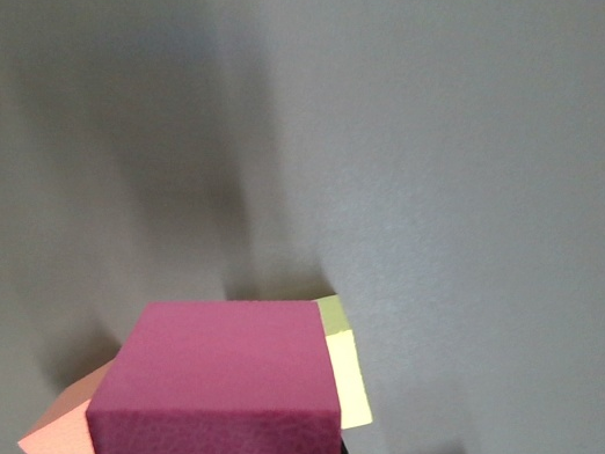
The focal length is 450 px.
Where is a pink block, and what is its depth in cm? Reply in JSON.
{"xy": [214, 410], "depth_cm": 10.0}
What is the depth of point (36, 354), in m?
0.31
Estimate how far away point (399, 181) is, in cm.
27.2
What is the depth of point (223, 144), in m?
0.27
